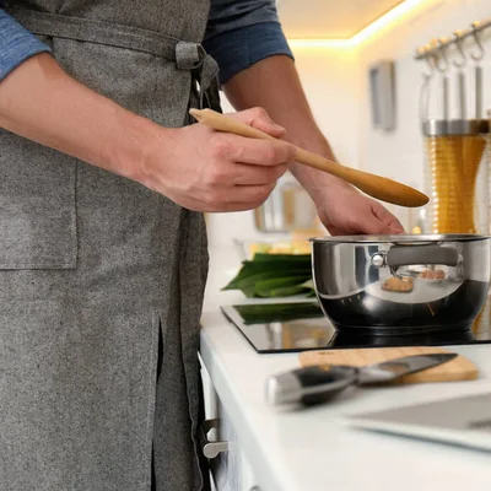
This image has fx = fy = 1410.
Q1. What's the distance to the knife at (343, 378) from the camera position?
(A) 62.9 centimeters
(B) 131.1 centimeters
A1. B

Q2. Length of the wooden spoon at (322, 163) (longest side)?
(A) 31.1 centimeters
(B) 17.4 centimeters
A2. A

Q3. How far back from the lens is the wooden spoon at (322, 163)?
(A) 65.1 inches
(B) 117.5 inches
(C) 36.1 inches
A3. A

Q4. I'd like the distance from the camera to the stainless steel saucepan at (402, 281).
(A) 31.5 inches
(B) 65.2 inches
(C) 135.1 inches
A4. B

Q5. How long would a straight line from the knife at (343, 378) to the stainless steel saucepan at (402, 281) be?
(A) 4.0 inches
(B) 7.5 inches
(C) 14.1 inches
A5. C

